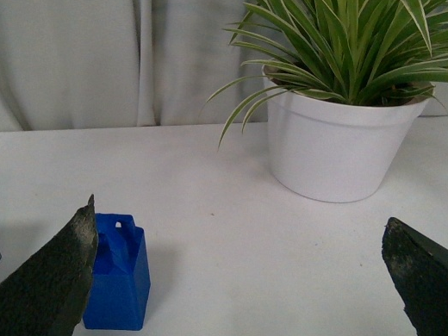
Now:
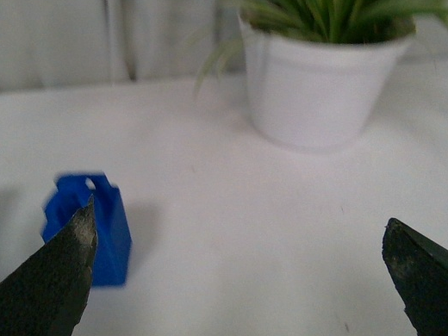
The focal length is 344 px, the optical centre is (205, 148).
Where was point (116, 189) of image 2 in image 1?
[141, 230]
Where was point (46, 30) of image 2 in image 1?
[82, 76]
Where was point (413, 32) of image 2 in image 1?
[430, 93]
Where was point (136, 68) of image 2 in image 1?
[162, 114]
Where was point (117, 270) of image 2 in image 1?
[137, 314]
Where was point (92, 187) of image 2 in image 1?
[119, 226]
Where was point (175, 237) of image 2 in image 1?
[193, 282]
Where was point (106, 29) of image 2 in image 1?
[137, 77]
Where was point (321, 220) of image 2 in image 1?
[340, 274]
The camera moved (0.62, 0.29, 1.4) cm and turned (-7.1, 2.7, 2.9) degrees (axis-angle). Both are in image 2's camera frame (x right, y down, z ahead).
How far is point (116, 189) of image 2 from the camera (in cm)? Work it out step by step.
Match in image 1: (141, 230)
Lens distortion: small
With the camera's turn undone = (141, 230) rotated by (7.1, -2.7, -2.9) degrees = (129, 190)
Shift in x = 129 - 116 = 13 px
Pixels from centre = 129 - 205 = -76 px
Depth = (focal length * move right - pixels from centre * move ahead) / shift = (344 * 0.62 - (-76) * 1.4) / 13 = (213.28 - (-106.4)) / 13 = 319.68 / 13 = 24.6 cm
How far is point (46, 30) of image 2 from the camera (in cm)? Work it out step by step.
Match in image 1: (82, 76)
Lens distortion: small
With the camera's turn undone = (82, 76) rotated by (7.1, -2.7, -2.9) degrees = (54, 35)
Shift in x = 54 - 46 = 8 px, too small to triangulate
Depth ≈ 45.0 cm
